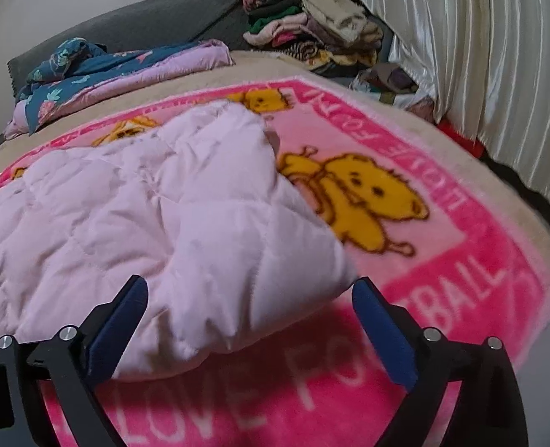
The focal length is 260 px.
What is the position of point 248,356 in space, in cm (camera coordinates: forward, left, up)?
(17.6, 1.8, -10.0)

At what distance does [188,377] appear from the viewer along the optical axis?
16.3 centimetres

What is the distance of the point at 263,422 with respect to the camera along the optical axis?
0.14m

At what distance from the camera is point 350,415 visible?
13.9cm

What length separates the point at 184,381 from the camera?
0.525 ft

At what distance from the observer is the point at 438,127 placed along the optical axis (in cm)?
125.2

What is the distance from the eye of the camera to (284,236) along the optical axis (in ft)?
0.39

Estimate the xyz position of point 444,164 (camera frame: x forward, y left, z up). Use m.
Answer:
(0.340, -0.274, 0.088)

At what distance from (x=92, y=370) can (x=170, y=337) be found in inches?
2.22

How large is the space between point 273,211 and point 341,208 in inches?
6.10

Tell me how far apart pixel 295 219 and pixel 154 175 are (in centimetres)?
12.5

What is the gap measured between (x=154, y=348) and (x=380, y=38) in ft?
6.60

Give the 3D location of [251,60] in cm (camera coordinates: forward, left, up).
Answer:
(116.6, 10.7, 85.5)

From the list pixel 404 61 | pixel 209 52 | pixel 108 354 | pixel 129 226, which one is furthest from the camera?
pixel 404 61

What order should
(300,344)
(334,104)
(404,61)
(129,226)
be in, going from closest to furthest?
(129,226) < (300,344) < (334,104) < (404,61)

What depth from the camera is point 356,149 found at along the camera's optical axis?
0.37 meters

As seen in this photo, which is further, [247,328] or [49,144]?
[49,144]

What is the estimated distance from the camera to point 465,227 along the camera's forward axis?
24.8 centimetres

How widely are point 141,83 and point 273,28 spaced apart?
912 millimetres

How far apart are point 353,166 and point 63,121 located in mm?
1302

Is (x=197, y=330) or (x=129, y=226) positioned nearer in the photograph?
(x=197, y=330)

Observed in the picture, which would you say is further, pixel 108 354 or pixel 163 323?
pixel 163 323

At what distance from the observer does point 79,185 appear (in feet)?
0.55
